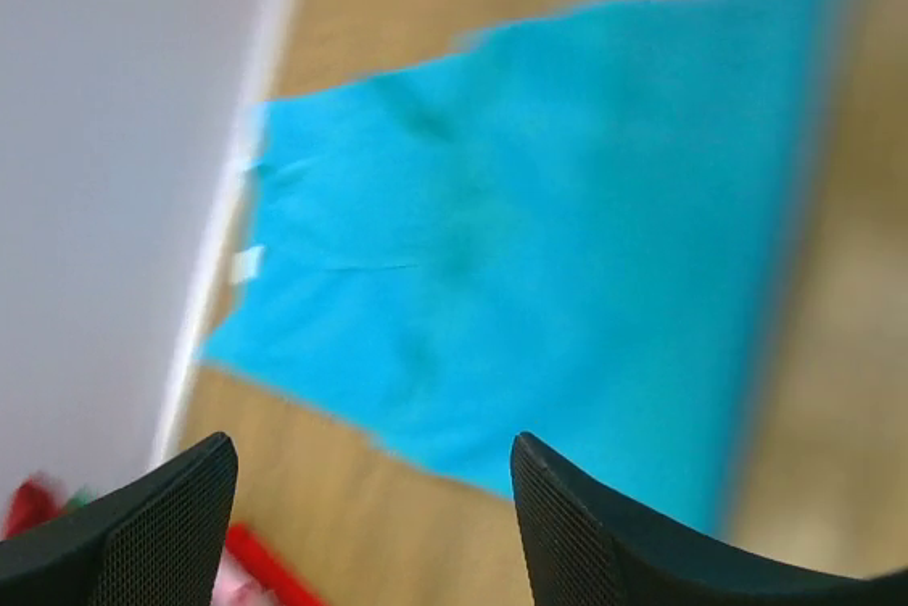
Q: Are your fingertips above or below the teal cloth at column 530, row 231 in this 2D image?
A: below
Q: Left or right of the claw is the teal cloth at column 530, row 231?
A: right
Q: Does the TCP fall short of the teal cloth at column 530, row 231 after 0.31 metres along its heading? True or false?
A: false
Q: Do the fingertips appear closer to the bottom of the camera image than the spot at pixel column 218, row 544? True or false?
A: false
